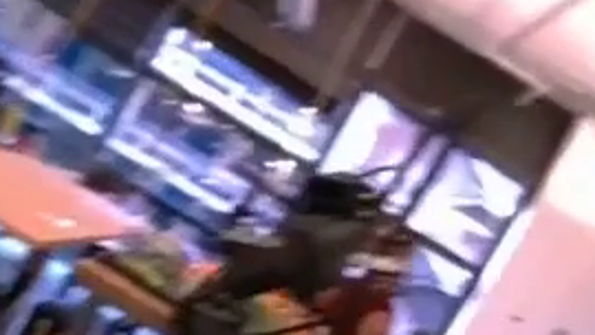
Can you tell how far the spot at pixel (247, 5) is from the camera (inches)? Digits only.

176

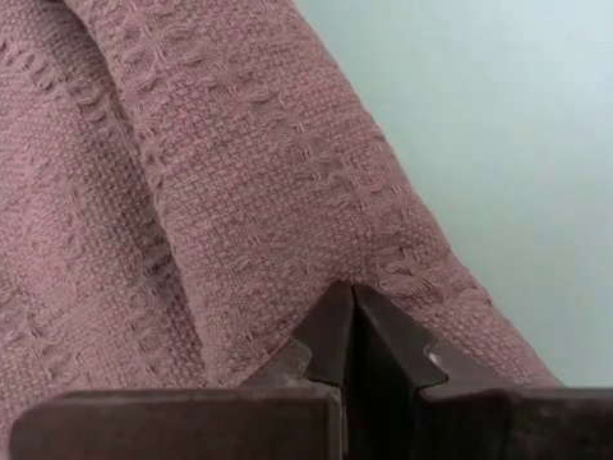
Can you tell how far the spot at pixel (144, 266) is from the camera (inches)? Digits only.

5

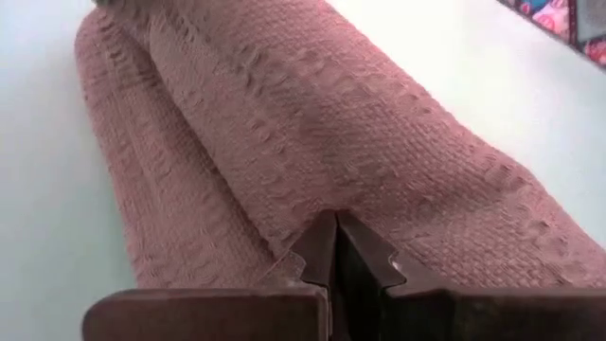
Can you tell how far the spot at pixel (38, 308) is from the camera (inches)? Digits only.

4

